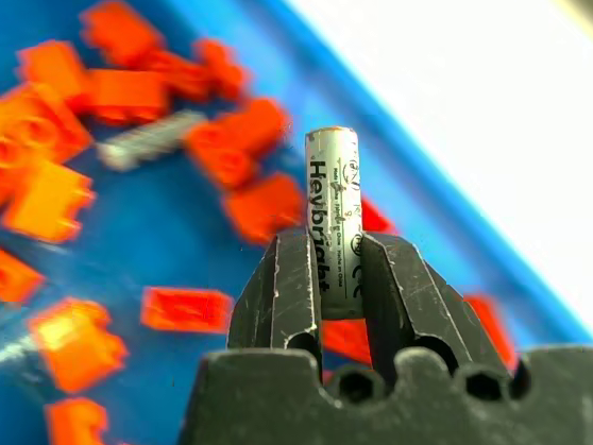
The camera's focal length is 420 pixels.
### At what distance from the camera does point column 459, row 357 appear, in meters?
0.06 meters

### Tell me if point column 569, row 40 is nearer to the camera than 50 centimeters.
yes

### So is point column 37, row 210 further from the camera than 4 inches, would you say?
yes

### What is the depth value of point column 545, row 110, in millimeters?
238 millimeters

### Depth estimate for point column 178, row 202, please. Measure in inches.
7 inches

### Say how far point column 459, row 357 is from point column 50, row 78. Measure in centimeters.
20 centimeters

